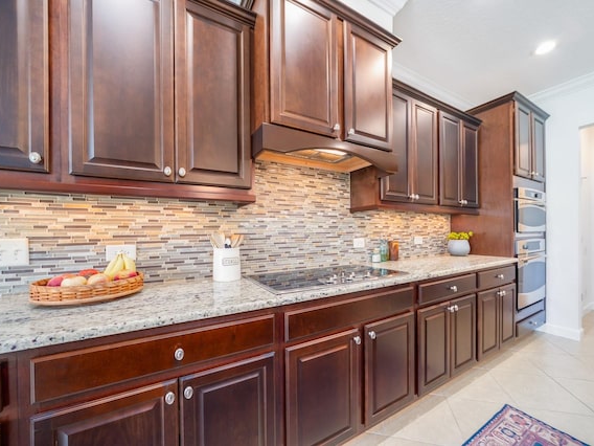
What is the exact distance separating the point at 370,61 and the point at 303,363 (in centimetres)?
186

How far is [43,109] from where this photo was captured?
3.33 ft

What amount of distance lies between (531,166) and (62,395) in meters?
4.00

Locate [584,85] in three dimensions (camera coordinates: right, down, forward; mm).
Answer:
(3132, -1499, 2704)

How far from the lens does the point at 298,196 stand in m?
1.92

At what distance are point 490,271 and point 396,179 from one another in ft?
3.88

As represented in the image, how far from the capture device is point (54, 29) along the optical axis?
104 centimetres

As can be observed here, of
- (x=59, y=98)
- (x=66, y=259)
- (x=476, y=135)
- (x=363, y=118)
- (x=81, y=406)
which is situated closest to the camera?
(x=81, y=406)

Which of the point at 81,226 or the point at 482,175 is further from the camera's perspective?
the point at 482,175

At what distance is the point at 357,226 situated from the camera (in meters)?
2.22

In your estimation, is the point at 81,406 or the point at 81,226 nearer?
the point at 81,406

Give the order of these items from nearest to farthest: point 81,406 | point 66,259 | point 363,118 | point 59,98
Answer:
point 81,406 → point 59,98 → point 66,259 → point 363,118

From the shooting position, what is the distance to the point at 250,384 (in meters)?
1.08

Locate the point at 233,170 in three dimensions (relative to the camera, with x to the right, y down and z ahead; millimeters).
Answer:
(-341, -286, 1388)

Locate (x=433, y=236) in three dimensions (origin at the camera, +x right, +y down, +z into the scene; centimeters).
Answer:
(153, 15, 282)

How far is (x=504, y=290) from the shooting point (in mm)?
2338

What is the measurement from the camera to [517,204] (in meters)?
2.54

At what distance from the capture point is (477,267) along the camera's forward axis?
203 cm

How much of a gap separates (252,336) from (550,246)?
3.66 metres

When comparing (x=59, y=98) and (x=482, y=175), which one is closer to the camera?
(x=59, y=98)

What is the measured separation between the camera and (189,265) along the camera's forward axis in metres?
1.53

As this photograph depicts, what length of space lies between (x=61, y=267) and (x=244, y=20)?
1.59 m

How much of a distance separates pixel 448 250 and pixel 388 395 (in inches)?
77.4
